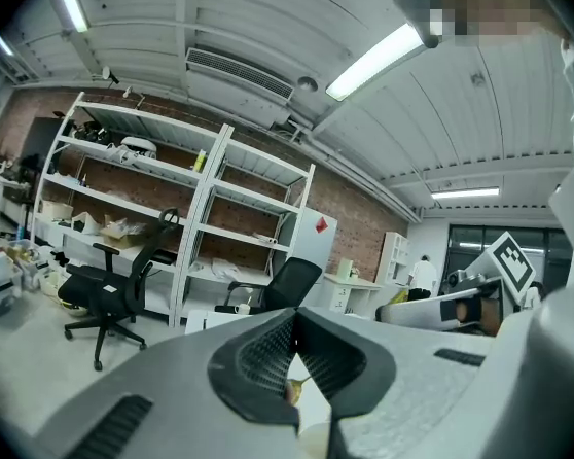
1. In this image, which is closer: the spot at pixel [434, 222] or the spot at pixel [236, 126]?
the spot at pixel [236, 126]
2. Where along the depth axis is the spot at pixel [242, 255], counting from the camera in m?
about 2.05 m
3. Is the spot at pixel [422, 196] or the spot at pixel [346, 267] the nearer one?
the spot at pixel [346, 267]
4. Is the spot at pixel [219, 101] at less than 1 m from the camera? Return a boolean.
false
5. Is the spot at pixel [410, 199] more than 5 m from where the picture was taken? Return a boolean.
false
